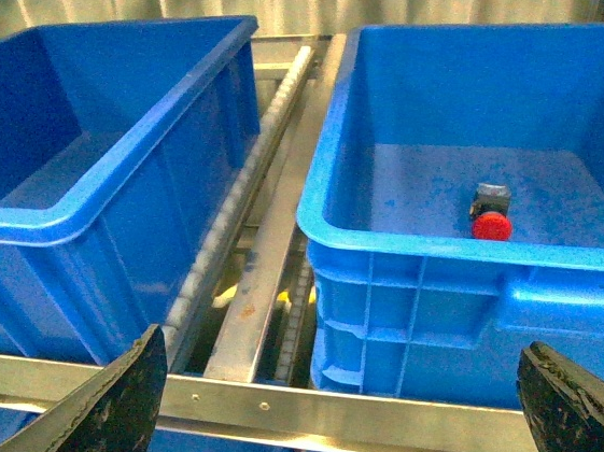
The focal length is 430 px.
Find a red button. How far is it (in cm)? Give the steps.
Position in the image: (491, 225)
Edge pixels: (472, 226), (511, 226)
Apparent size = 511 - 472 = 39 px
True size ≈ 3.9 cm
Distance from the camera = focal length × true size / apparent size = 430 × 3.9 / 39 = 43.0 cm
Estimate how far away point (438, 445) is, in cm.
30.4
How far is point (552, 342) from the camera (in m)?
0.228
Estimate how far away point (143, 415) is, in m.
0.087
